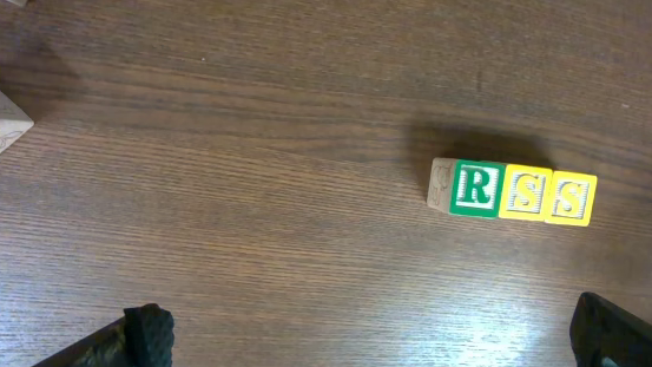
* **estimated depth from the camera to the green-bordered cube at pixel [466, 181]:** 0.205 m
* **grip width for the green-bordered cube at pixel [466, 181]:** 0.039 m
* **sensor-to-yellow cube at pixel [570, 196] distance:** 0.220 m
